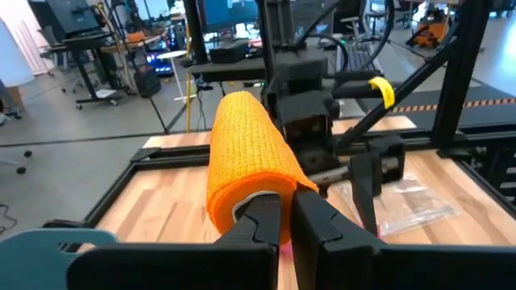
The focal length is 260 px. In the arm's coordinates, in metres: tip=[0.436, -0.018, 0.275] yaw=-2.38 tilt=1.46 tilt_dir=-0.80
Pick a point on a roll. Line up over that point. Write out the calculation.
Roll: at (253, 167)
Going straight down, the gripper lands at: (284, 192)
Offset right in the image ≈ -0.010 m
Offset up in the image ≈ -0.008 m (measured in the arm's xy plane; from this camera angle, the point appears above the landing spot)
Image right, in the arm's axes = (cos(yaw), sin(yaw)) = (cos(-2.38), sin(-2.38)) = (-0.724, -0.690)
Image up, in the arm's axes = (-sin(yaw), cos(yaw)) = (0.690, -0.724)
Move = offset right * image right + offset up * image up = -0.010 * (-0.724, -0.690) + (-0.008) * (0.690, -0.724) = (0.002, 0.013) m
Goal = tip + move = (0.436, -0.018) + (0.002, 0.013) = (0.438, -0.005) m
Length of the move = sqrt(0.002^2 + 0.013^2) = 0.013 m
Lined up before the move (within 0.02 m)? 0.013 < 0.02, so yes
